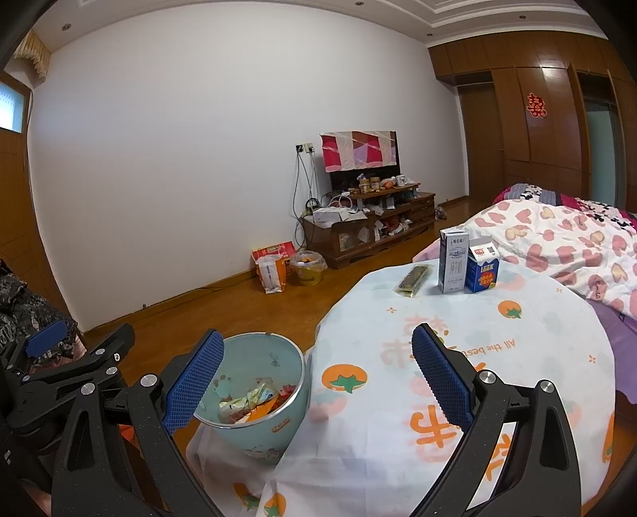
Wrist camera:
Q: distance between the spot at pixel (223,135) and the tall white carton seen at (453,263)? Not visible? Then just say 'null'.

~196 cm.

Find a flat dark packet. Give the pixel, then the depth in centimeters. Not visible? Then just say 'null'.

(414,280), 51 cm

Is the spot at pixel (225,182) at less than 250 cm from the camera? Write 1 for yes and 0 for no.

1

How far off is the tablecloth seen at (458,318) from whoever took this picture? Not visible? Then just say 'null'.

~39 cm.

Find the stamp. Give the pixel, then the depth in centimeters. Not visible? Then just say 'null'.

null

